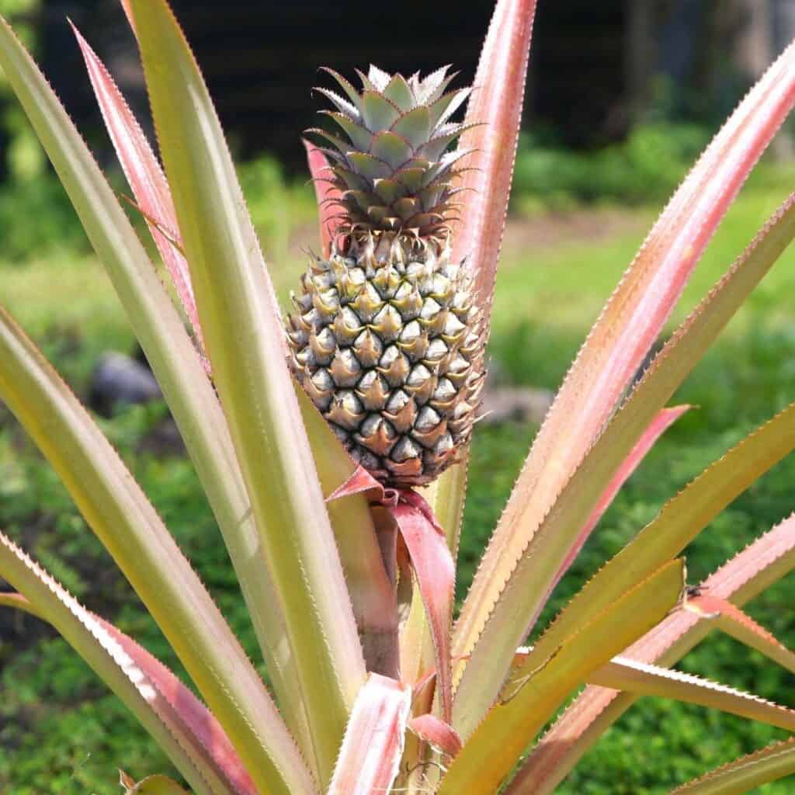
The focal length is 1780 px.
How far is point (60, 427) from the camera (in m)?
0.90
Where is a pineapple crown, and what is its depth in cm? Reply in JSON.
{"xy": [396, 152], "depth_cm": 102.0}
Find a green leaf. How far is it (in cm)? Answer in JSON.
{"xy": [556, 685], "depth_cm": 89.2}
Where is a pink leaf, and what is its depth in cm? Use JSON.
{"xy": [143, 177], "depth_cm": 107.3}
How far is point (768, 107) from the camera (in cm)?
106.9
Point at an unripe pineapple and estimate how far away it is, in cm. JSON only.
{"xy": [393, 286], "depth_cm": 101.4}
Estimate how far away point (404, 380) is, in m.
1.02
